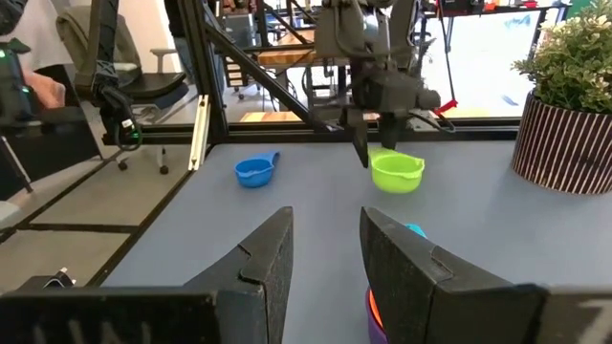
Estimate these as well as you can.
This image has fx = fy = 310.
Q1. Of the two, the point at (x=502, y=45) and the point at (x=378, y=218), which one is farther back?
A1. point at (x=502, y=45)

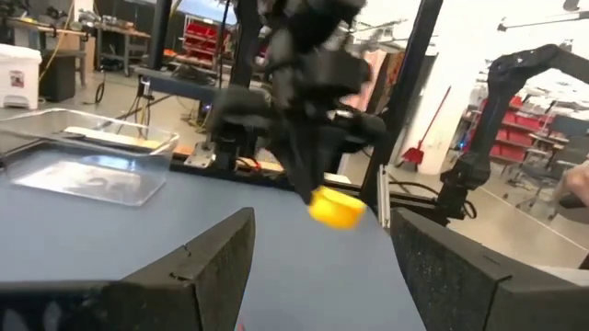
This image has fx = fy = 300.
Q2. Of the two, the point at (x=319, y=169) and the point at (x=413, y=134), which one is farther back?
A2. point at (x=413, y=134)

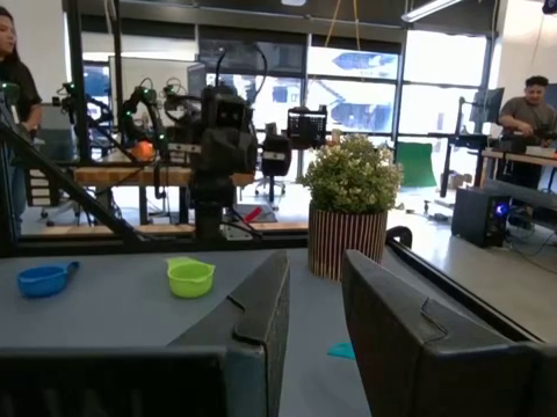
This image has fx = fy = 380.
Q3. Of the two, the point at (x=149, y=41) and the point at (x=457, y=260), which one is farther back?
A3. point at (x=149, y=41)

